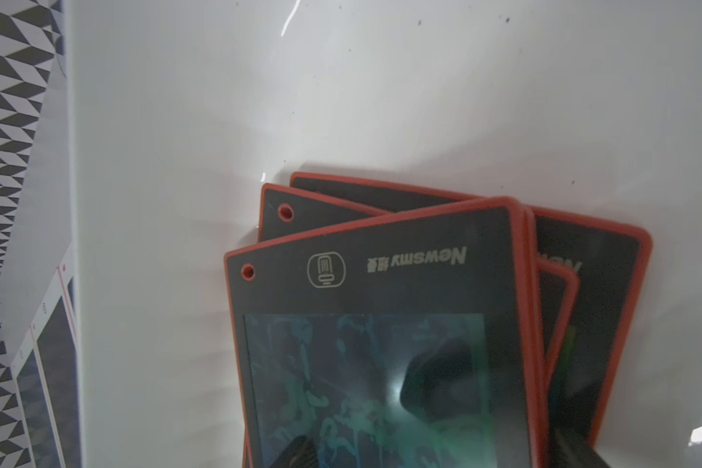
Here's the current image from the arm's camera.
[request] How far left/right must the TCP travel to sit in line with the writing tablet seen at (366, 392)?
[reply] Probably 11 millimetres left.
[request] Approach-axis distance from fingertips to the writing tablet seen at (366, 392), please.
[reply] About 13 millimetres, forward only.
